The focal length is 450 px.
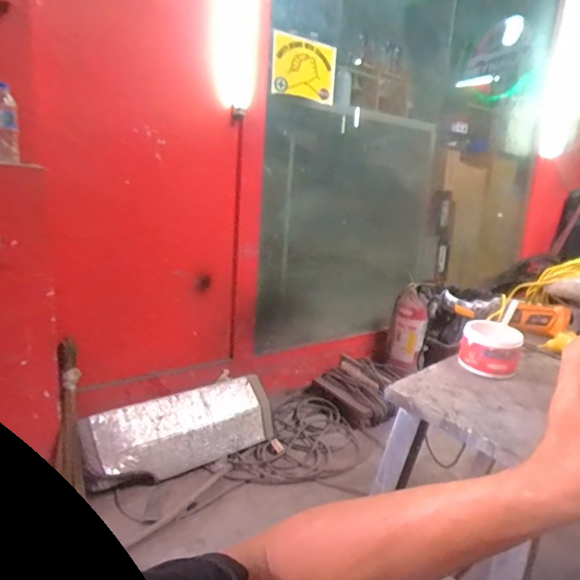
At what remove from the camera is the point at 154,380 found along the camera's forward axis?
4.885 ft

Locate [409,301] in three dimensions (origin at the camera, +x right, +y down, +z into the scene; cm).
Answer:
(50.6, 4.8, 191.2)

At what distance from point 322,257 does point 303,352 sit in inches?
15.85

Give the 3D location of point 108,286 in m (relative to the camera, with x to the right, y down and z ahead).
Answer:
(-0.555, -0.010, 1.382)

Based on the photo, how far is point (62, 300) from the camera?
1.247m

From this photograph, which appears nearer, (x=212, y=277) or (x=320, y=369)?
(x=212, y=277)

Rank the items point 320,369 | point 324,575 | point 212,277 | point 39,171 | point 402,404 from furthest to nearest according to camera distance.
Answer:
point 320,369 > point 212,277 > point 39,171 > point 402,404 > point 324,575

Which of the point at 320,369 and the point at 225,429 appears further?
the point at 320,369

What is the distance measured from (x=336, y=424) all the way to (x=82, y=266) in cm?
103.5

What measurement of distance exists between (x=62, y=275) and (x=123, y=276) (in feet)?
0.696

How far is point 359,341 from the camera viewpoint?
6.600ft

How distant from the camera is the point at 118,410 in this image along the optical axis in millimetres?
1340

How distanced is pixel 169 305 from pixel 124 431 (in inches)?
17.07

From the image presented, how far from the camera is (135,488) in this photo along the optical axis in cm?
134.4

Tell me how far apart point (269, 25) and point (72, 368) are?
1.243 m

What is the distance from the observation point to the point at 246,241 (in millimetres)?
1634

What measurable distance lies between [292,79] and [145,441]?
1299 mm

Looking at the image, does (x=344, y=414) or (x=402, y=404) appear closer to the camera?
(x=402, y=404)

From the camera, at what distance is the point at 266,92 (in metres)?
1.562

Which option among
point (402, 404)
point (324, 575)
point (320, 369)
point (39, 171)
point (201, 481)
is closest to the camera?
point (324, 575)

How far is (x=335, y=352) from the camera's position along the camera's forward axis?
6.409ft

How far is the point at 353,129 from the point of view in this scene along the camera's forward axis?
79.15 inches

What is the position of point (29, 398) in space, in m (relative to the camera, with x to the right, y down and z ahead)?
(-0.684, 0.286, 1.189)
